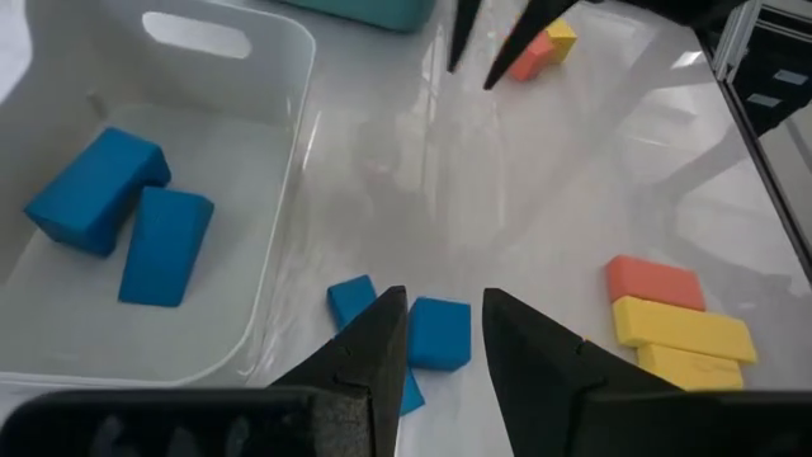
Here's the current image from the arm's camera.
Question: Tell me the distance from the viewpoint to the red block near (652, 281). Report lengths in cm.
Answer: The red block near (652, 281) sits about 28.8 cm away.

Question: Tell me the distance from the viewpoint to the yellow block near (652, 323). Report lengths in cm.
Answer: The yellow block near (652, 323) sits about 27.5 cm away.

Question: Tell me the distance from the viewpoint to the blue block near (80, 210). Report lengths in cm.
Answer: The blue block near (80, 210) sits about 20.0 cm away.

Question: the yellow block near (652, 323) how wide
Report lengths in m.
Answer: I'd put it at 0.027 m.

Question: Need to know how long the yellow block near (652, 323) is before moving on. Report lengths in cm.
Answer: I'd guess 9.3 cm.

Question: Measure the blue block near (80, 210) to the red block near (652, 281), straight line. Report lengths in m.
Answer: 0.348 m or so.

